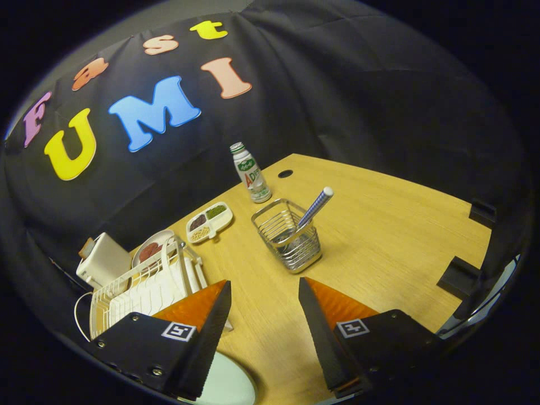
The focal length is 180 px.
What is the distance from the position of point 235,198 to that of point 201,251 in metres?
0.27

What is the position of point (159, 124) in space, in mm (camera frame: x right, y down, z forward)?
(-473, -397, 625)

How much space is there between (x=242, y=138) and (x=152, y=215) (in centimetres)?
58.6

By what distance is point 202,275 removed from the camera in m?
0.34

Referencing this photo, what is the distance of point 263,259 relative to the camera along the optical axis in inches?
13.34

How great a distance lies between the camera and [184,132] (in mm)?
696

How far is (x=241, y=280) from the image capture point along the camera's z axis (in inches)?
12.06

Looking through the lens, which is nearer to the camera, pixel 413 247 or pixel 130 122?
pixel 413 247

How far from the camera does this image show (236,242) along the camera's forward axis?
0.42 m

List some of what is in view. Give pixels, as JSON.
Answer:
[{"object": "wire basket", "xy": [288, 235]}]

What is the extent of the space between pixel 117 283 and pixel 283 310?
458 mm

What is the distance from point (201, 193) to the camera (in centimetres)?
80.4

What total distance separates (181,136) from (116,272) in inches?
26.11

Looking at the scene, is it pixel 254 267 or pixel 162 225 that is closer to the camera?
pixel 254 267

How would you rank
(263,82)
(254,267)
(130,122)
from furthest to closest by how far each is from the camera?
1. (263,82)
2. (130,122)
3. (254,267)

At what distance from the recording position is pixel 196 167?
0.77m

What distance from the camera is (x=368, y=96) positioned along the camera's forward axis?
22.60 inches

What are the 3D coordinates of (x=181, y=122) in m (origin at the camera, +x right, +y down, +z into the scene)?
(-0.386, -0.408, 0.675)
